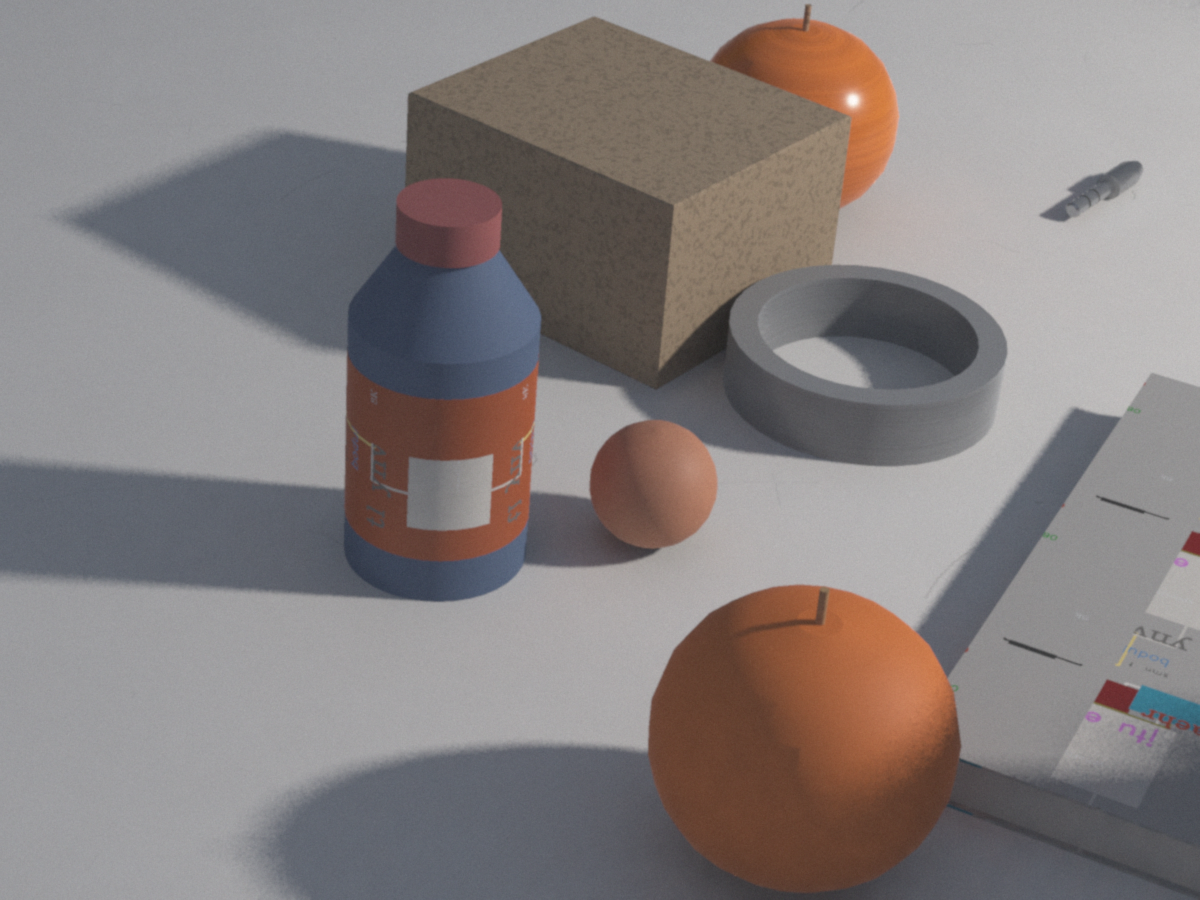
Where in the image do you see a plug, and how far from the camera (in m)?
(1107, 187), 1.006 m

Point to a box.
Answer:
(636, 186)

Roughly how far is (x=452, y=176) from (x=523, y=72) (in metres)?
0.050

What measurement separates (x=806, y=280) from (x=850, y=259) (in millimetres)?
72

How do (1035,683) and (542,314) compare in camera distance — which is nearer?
(1035,683)

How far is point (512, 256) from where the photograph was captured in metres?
0.884

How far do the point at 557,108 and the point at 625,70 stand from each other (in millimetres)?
44

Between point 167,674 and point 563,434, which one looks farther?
point 563,434

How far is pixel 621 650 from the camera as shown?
0.739m

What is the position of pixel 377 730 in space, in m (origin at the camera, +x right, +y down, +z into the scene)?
(-0.062, 0.078, 0.700)

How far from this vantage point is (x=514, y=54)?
3.018 feet

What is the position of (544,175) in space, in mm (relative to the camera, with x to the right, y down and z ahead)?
(-19, -94, 859)

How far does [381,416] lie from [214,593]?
3.08 inches

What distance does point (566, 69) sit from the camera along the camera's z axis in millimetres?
912

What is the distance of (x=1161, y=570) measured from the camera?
2.500 ft

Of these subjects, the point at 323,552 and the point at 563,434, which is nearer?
the point at 323,552

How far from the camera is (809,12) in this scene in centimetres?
94.7

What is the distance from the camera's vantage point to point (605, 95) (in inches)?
35.24

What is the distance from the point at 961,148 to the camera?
1.045 m
